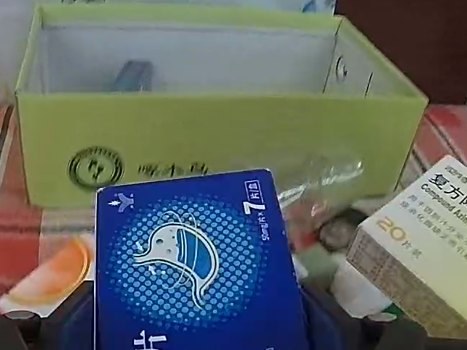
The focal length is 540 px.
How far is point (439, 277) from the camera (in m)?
0.168
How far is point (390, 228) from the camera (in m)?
0.182
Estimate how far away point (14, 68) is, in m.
0.461
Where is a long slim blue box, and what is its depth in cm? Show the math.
Location: (200, 330)
Opposite edges: (95, 320), (304, 311)
Span in the image = sqrt((304 - 95)^2 + (320 - 311)^2) = 209 px
Physical span: about 5.3 cm
Distance = focal length * physical span / span in the image = 540 * 5.3 / 209 = 13.7 cm
